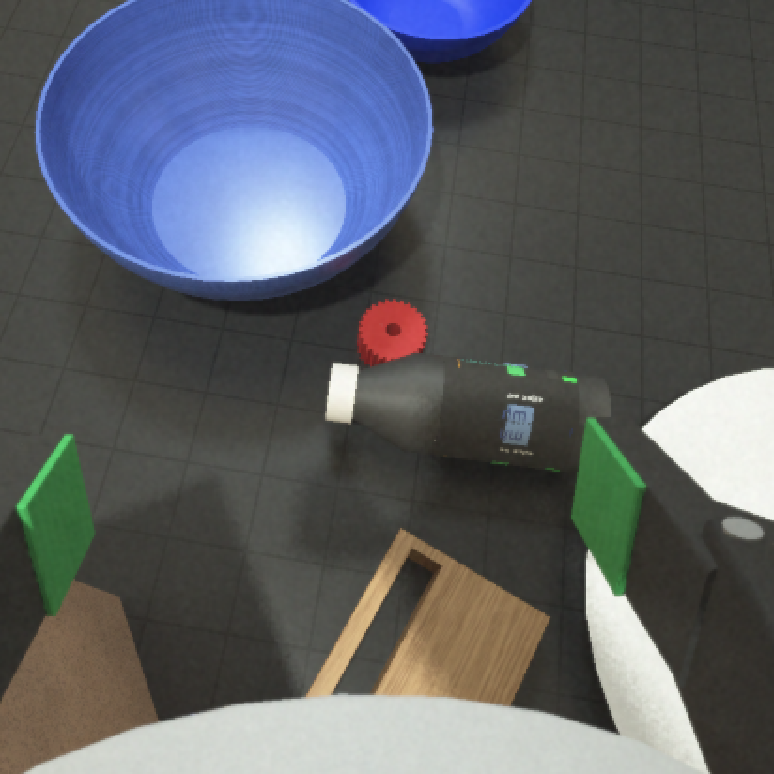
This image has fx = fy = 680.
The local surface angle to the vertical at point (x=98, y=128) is 30 degrees.
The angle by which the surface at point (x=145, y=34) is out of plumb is 17 degrees.
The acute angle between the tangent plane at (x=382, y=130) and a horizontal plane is 58 degrees.
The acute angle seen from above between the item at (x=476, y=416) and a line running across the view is 5 degrees.
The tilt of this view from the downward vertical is 23 degrees.
